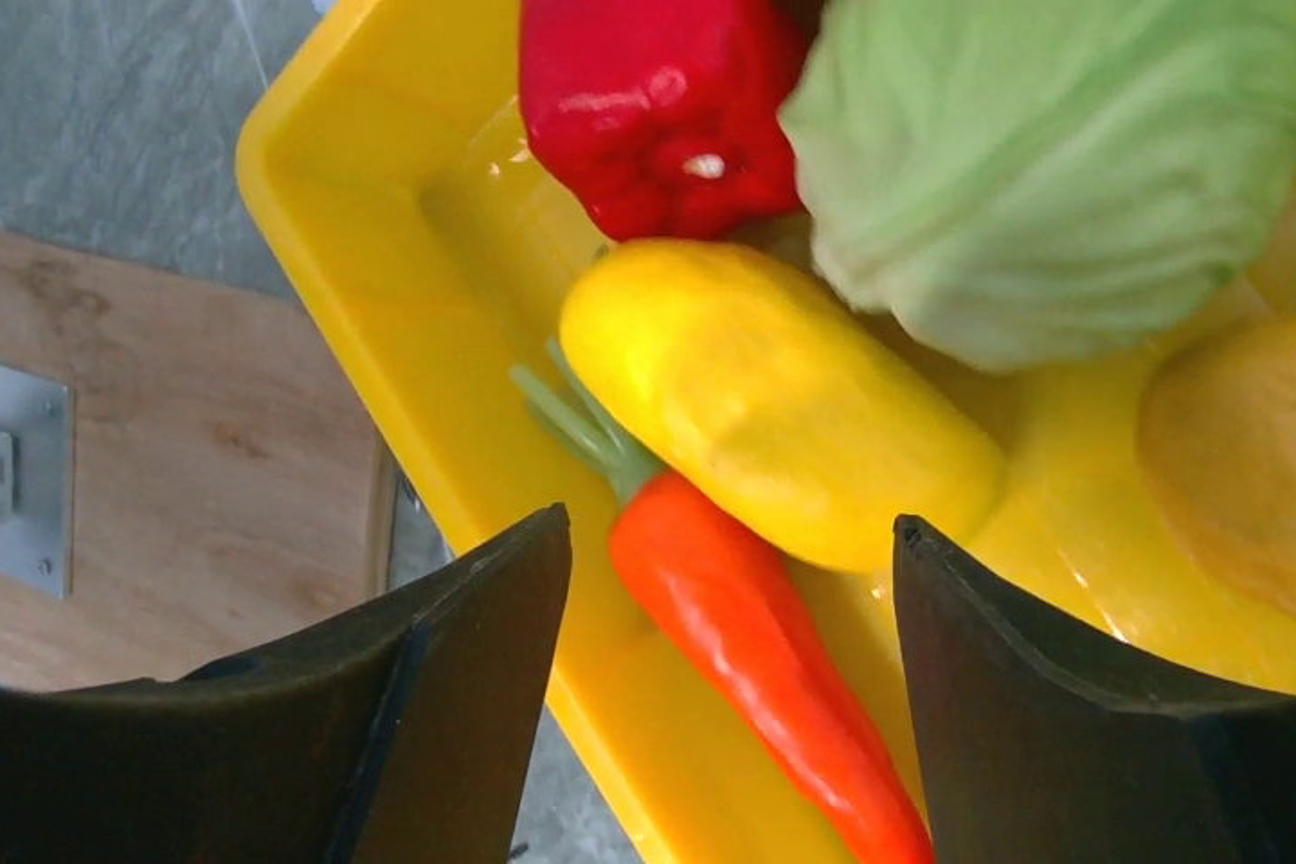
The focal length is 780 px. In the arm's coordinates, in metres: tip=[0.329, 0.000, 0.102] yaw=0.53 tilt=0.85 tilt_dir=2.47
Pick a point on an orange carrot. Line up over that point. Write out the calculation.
Orange carrot: at (755, 630)
Going straight down, the gripper lands at: (793, 495)
Gap right in the picture ≈ -0.016 m
Gap up in the picture ≈ -0.041 m
Picture right, in the arm's axes = (cos(yaw), sin(yaw)) = (cos(0.53), sin(0.53)) = (0.863, 0.506)
Picture up, in the arm's axes = (-sin(yaw), cos(yaw)) = (-0.506, 0.863)
Move = gap right * picture right + gap up * picture up = -0.016 * (0.863, 0.506) + (-0.041) * (-0.506, 0.863) = (0.007, -0.043) m
Target = tip + move = (0.329, 0.000) + (0.007, -0.043) = (0.336, -0.043) m
Length of the move = sqrt(0.007^2 + (-0.043)^2) = 0.044 m
Lined up to begin with (within 0.02 m)? 0.044 >= 0.02, so no
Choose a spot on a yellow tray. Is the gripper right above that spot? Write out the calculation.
Yellow tray: at (341, 162)
Going straight down, the gripper lands at: (793, 495)
Gap right in the picture ≈ -0.146 m
Gap up in the picture ≈ 0.090 m
Picture right, in the arm's axes = (cos(yaw), sin(yaw)) = (cos(0.53), sin(0.53)) = (0.863, 0.506)
Picture up, in the arm's axes = (-sin(yaw), cos(yaw)) = (-0.506, 0.863)
Move = gap right * picture right + gap up * picture up = -0.146 * (0.863, 0.506) + 0.090 * (-0.506, 0.863) = (-0.172, 0.004) m
Target = tip + move = (0.329, 0.000) + (-0.172, 0.004) = (0.157, 0.004) m
Length of the move = sqrt((-0.172)^2 + 0.004^2) = 0.172 m
Lined up (within 0.02 m)? 0.172 >= 0.02, so no
